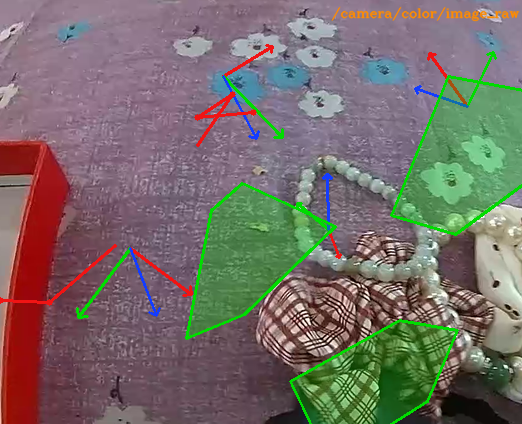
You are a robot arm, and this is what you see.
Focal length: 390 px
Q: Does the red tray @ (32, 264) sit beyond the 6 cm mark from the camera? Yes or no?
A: yes
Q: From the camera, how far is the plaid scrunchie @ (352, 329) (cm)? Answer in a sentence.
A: The depth of the plaid scrunchie @ (352, 329) is 10.7 cm.
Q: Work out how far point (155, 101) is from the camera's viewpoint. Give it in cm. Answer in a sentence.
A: Point (155, 101) appears at a camera distance of 17.5 cm.
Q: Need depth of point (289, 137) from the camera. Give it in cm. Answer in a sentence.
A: The depth of point (289, 137) is 16.8 cm.
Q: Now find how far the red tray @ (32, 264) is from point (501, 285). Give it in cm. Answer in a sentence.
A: From point (501, 285) to the red tray @ (32, 264) it is 17.2 cm.
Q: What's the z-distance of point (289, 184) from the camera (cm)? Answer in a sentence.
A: The depth of point (289, 184) is 15.7 cm.
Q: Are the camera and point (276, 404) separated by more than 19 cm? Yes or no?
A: no
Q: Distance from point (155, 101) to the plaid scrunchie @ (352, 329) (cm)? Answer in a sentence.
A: The distance separating the plaid scrunchie @ (352, 329) and point (155, 101) is roughly 13.6 cm.
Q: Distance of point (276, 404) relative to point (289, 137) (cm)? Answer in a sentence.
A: distance from point (289, 137) to point (276, 404) is roughly 10.9 cm
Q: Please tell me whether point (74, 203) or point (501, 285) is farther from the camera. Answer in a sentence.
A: Comparing point (74, 203) with point (501, 285), the object at greater depth is point (74, 203).
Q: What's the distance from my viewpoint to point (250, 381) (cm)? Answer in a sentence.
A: The depth at point (250, 381) is 12.2 cm.
